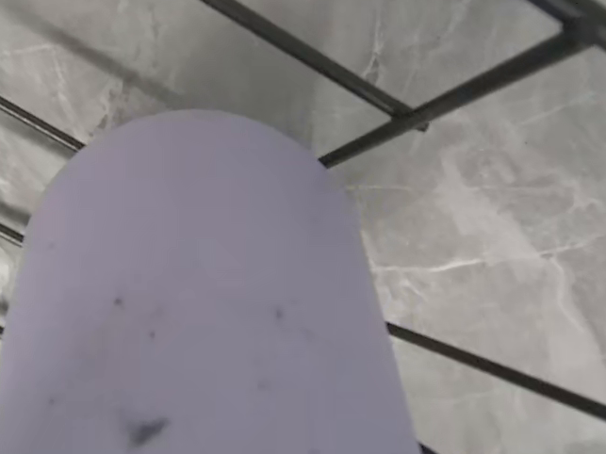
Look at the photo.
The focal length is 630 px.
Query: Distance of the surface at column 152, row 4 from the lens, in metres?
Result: 0.190 metres
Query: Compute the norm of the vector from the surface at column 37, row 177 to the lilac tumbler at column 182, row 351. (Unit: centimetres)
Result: 12.6 centimetres
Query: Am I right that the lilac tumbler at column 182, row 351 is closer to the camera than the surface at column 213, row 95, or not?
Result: yep
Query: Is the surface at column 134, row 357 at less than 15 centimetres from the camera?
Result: yep
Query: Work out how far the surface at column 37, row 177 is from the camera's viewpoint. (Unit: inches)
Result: 7.1 inches
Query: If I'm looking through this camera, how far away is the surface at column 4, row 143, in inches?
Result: 7.0 inches
